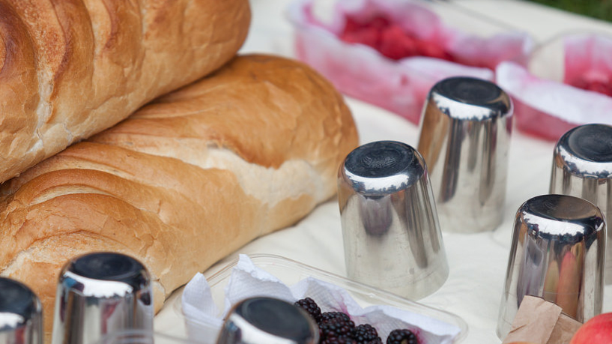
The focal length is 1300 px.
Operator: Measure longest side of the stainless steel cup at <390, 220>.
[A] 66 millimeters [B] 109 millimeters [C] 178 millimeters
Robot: [B] 109 millimeters
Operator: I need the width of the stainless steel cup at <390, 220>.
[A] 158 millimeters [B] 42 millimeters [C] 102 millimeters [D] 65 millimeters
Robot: [D] 65 millimeters
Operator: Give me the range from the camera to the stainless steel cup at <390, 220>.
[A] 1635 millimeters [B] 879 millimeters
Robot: [B] 879 millimeters
